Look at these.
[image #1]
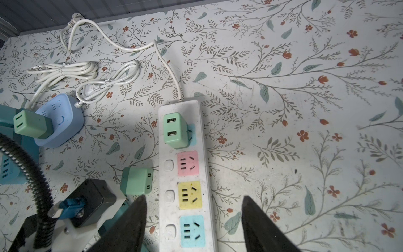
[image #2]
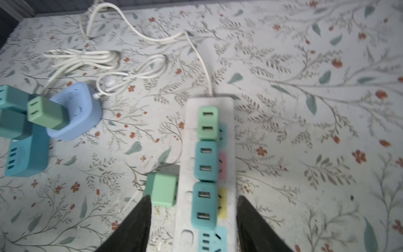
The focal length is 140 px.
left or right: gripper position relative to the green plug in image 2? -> right
